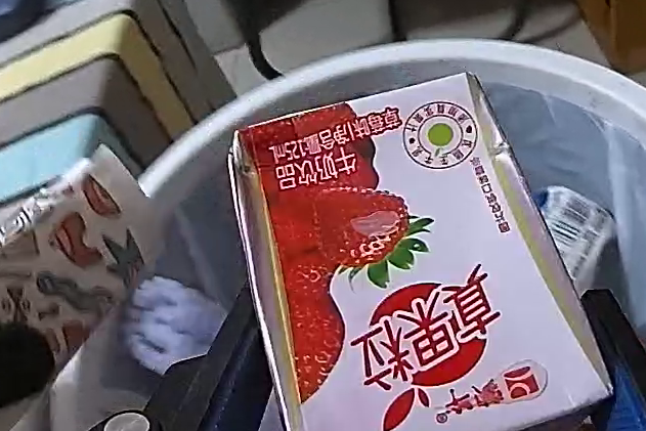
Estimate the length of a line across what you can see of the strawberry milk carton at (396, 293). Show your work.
Physical size ≈ 5.1 cm
Opposite edges: (262, 329), (557, 250)
Size in pixels = √((557 - 262)² + (329 - 250)²) = 305 px
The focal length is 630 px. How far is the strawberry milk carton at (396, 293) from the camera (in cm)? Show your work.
Depth = focal length × physical size / size in pixels = 630 × 5.1 / 305 = 10.5 cm
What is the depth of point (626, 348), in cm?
9.4
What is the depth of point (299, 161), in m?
0.117
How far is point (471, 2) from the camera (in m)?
1.152
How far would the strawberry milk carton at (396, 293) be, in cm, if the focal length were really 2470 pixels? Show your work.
Depth = focal length × physical size / size in pixels = 2470 × 5.1 / 305 = 41.3 cm
